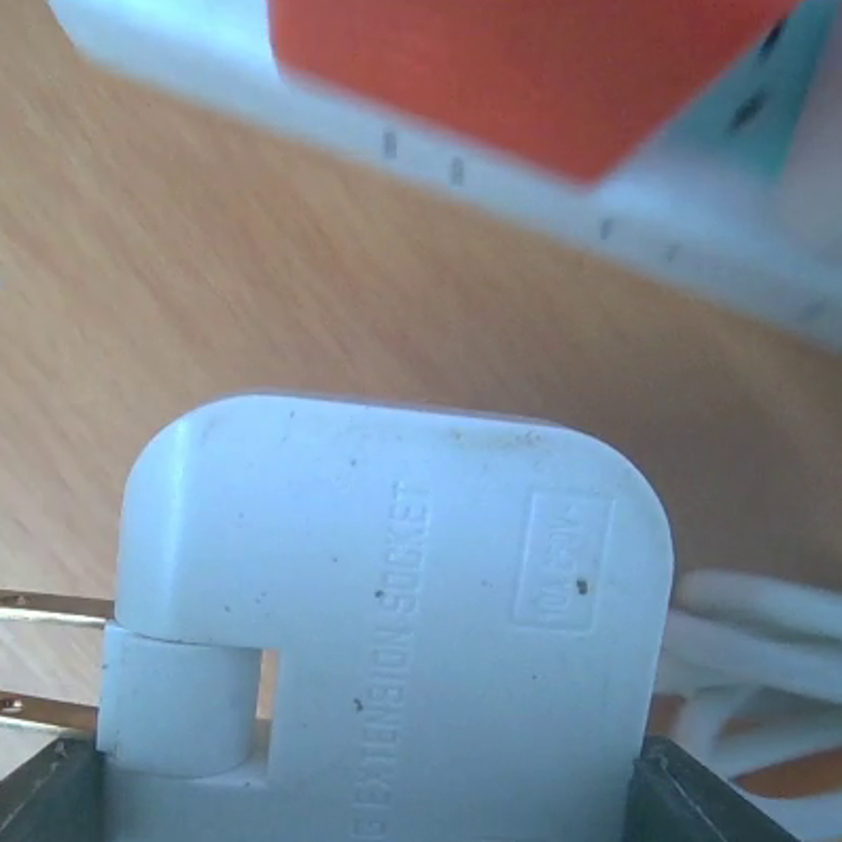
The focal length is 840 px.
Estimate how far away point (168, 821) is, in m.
0.081
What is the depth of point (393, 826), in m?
0.081
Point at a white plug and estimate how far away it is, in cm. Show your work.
Position in the image: (454, 577)
Edge pixels: (102, 681), (642, 734)
Size in pixels = √((642 - 102)² + (734 - 681)²) = 543 px
Real size ≈ 5.3 cm
Distance from the camera = focal length · real size / size in pixels = 840 · 5.3 / 543 = 8.2 cm
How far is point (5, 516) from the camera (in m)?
0.162
